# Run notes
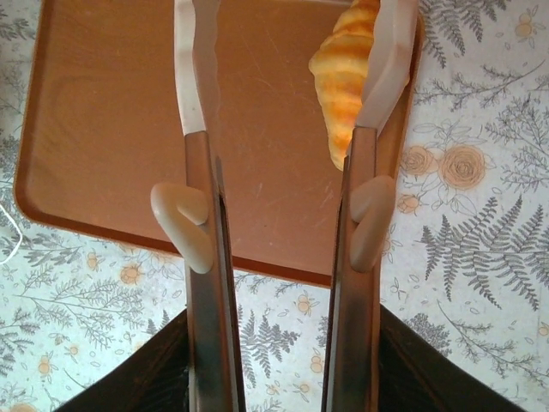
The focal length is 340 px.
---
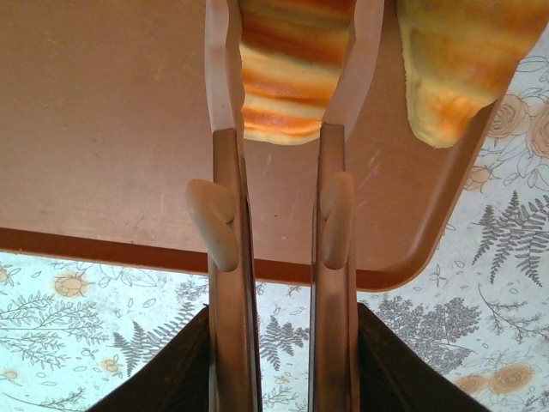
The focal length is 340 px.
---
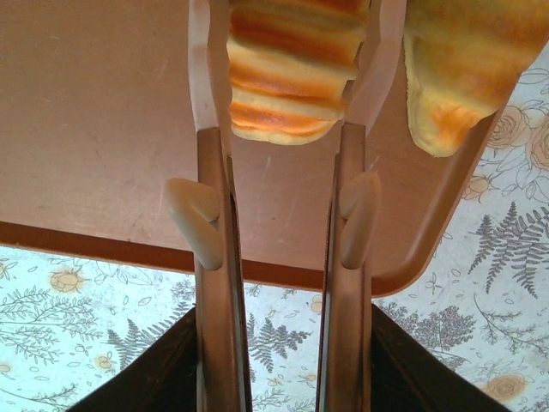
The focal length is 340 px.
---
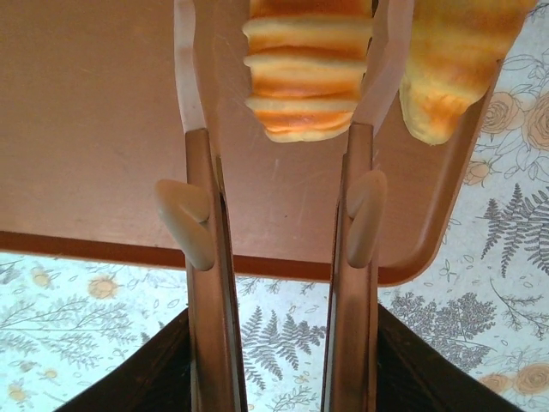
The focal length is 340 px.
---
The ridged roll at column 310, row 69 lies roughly 11.8 centimeters from the fingertips.
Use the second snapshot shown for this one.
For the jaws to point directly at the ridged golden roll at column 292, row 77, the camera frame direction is up.
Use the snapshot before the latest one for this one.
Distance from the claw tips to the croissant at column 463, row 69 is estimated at 13.5 centimeters.
